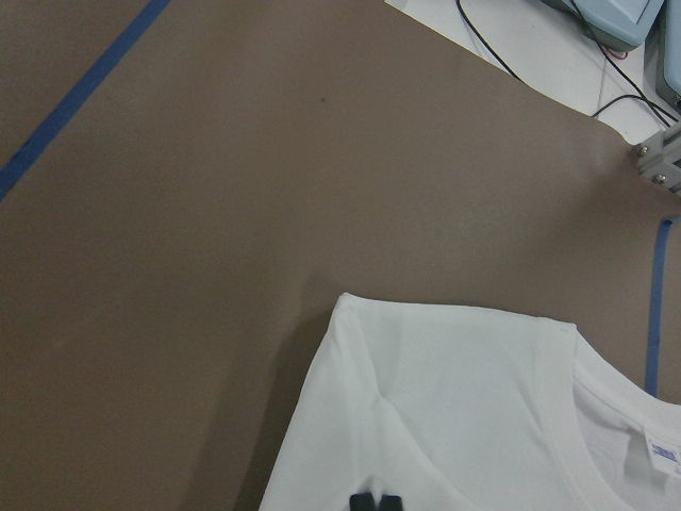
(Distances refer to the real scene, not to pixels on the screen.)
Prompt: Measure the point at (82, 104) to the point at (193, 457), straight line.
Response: 197 mm

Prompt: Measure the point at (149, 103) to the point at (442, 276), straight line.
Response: 201 mm

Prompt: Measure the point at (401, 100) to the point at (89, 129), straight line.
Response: 201 mm

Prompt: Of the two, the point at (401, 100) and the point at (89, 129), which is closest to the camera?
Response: the point at (89, 129)

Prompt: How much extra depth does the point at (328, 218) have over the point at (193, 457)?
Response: 69 mm

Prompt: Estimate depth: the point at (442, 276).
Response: 306 mm

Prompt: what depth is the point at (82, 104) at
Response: 273 mm

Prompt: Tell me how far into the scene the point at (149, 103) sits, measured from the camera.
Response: 286 mm

